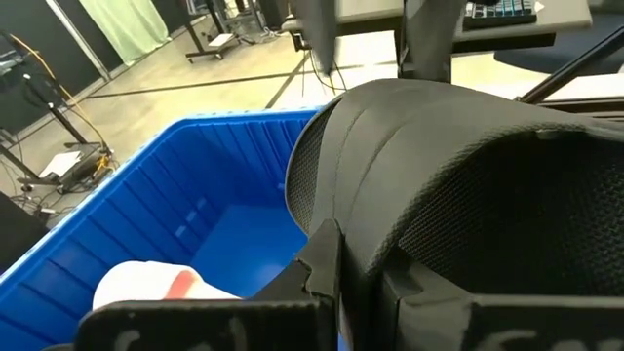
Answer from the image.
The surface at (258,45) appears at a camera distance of 4136 mm.
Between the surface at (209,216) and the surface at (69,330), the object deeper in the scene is the surface at (209,216).
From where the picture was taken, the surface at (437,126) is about 81 mm away.
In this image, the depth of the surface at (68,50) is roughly 4273 mm.
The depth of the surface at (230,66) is 3852 mm.
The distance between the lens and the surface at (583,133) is 72 mm.
